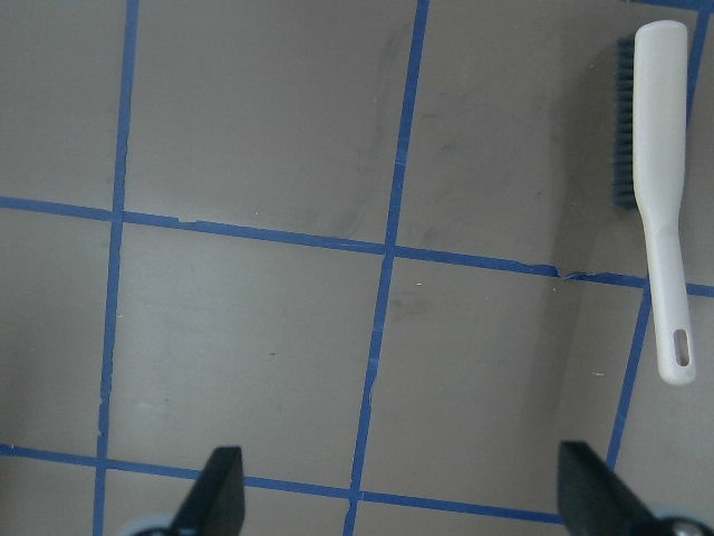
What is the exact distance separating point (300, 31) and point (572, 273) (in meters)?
0.32

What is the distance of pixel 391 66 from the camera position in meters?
0.44

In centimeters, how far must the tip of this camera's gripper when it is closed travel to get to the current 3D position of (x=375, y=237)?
31.4

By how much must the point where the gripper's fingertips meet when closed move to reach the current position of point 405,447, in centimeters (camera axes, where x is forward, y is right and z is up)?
(33.2, 2.9, -11.4)

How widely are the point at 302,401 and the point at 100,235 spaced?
23.8 centimetres

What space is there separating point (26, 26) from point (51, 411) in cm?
34.8

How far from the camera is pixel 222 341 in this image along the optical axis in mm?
478

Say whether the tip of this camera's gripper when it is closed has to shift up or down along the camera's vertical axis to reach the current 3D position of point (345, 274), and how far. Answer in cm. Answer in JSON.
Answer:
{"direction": "up", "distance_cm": 5.1}

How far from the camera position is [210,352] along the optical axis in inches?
18.88

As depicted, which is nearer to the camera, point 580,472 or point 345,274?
point 580,472

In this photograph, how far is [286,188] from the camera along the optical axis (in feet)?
1.50

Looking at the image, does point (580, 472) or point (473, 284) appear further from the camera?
point (473, 284)

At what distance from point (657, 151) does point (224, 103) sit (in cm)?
35.4

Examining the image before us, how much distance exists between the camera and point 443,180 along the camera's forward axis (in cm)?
45.4

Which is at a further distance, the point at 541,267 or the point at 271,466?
the point at 271,466

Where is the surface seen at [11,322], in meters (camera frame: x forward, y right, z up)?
(0.477, -0.327, -0.054)

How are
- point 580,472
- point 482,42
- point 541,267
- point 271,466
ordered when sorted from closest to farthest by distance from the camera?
point 580,472 < point 482,42 < point 541,267 < point 271,466

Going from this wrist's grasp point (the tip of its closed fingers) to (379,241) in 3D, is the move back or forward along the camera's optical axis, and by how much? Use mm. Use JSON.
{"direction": "forward", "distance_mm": 303}

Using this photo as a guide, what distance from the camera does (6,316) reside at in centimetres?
47.7

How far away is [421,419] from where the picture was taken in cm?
48.7

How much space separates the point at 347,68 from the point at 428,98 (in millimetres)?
74

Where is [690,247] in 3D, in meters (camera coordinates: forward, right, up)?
(0.461, 0.292, 0.015)

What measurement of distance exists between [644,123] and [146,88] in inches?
16.08

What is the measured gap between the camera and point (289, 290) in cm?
47.0

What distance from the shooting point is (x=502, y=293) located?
46.9 centimetres

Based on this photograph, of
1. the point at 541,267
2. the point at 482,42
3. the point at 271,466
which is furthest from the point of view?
the point at 271,466

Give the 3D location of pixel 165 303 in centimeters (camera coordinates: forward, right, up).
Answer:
(47.3, -18.2, -3.5)
